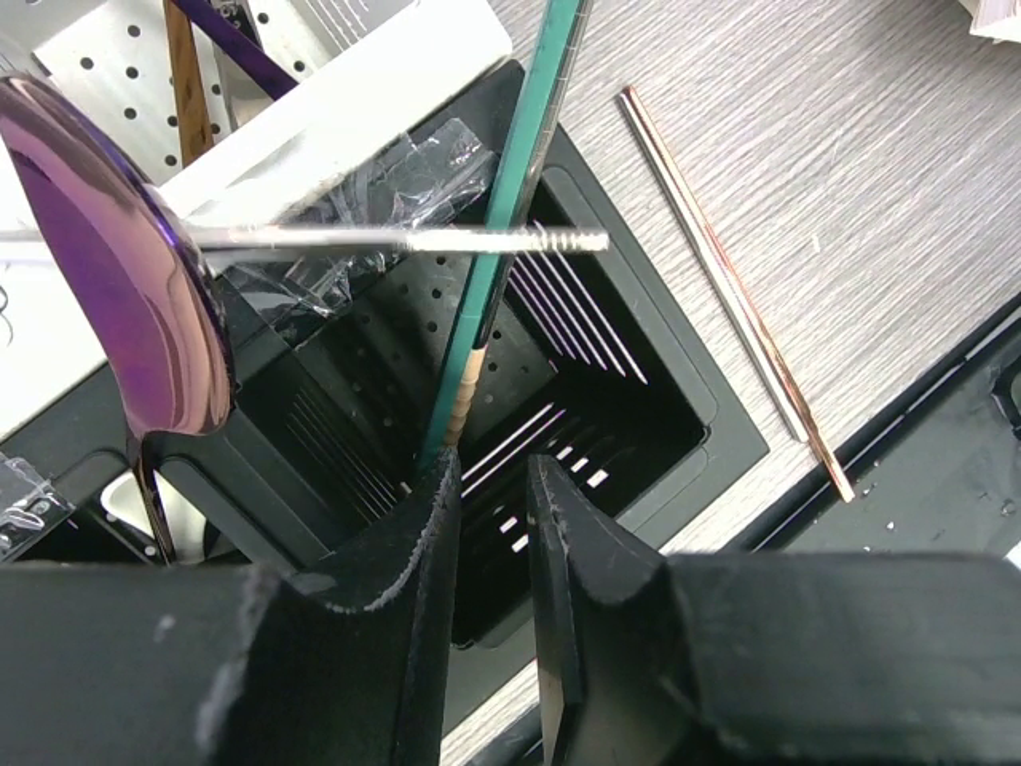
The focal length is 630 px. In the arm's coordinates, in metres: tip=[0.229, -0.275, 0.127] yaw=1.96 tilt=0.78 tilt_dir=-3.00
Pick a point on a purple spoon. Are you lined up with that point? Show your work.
Purple spoon: pixel (139, 280)
Where the gripper would land, going straight down: (468, 432)
Gap right in the image ≈ -0.056 m
Gap up in the image ≈ 0.039 m
Image right, in the arm's axes = (cos(yaw), sin(yaw)) = (cos(1.96), sin(1.96)) = (-0.379, 0.925)
Image up, in the arm's axes = (-sin(yaw), cos(yaw)) = (-0.925, -0.379)
Move = gap right · image right + gap up · image up = -0.056 · (-0.379, 0.925) + 0.039 · (-0.925, -0.379) = (-0.015, -0.067) m
New position = tip + move = (0.229, -0.275) + (-0.015, -0.067) = (0.214, -0.342) m
Distance to move = √((-0.015)² + (-0.067)²) = 0.069 m
Lined up (within 0.02 m)? 0.069 ≥ 0.02, so no
